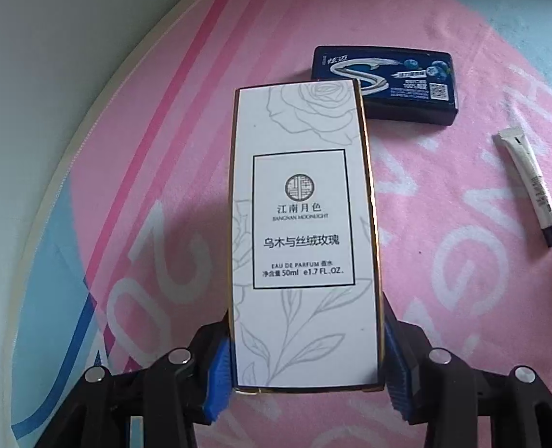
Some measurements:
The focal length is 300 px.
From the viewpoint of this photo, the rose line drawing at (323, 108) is 10 centimetres away.
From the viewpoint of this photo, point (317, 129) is 10 centimetres away.
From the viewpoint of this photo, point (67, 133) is 25 centimetres away.
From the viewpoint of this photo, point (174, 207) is 19 centimetres away.
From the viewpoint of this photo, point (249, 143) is 10 centimetres away.
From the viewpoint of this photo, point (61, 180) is 26 centimetres away.
